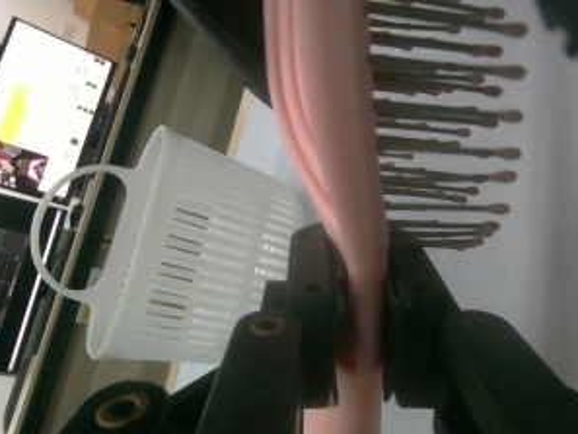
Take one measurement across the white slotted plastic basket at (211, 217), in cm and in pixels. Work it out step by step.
Real size ≈ 12.2 cm
Opposite edges: (104, 356), (207, 149)
Size in the image = √((207 − 104)² + (356 − 149)²) = 231 px
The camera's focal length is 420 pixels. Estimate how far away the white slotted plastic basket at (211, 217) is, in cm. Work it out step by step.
Distance from the camera = focal length × real size ÷ size in the image = 420 × 12.2 ÷ 231 = 22.2 cm
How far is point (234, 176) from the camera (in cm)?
24.2
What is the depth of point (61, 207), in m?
1.562
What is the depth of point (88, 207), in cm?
128.3
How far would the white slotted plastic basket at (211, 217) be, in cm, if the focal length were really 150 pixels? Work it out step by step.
Distance from the camera = focal length × real size ÷ size in the image = 150 × 12.2 ÷ 231 = 7.9 cm
